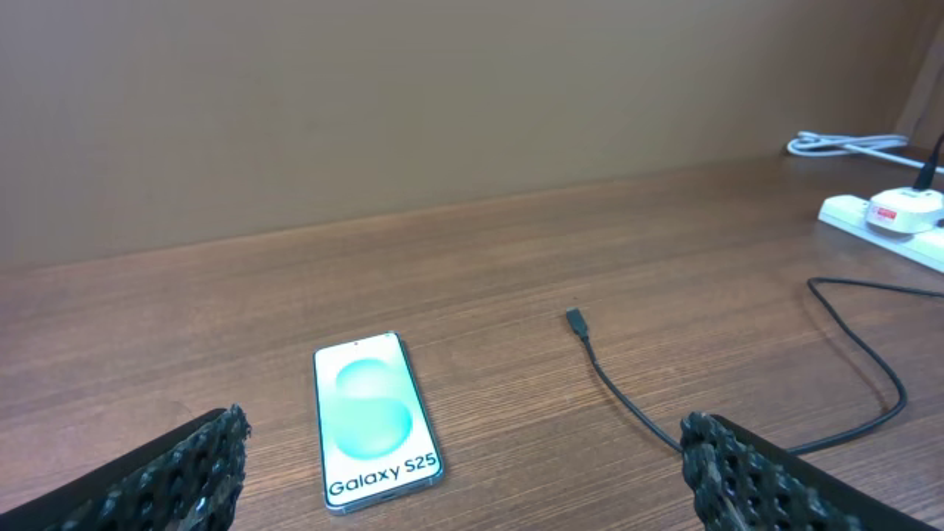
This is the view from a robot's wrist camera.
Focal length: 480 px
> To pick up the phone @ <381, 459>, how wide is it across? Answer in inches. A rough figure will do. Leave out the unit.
3
